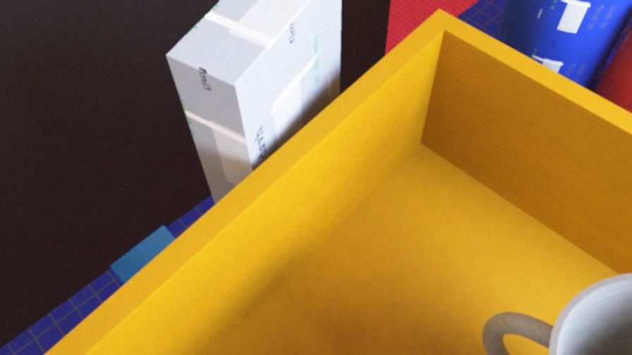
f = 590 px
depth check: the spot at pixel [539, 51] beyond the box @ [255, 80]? Yes.
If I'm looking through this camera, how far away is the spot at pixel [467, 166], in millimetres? It's 437 millimetres away.
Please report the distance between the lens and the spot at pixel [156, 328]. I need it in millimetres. It's about 296 millimetres away.
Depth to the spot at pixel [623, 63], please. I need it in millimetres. 410 millimetres, roughly.
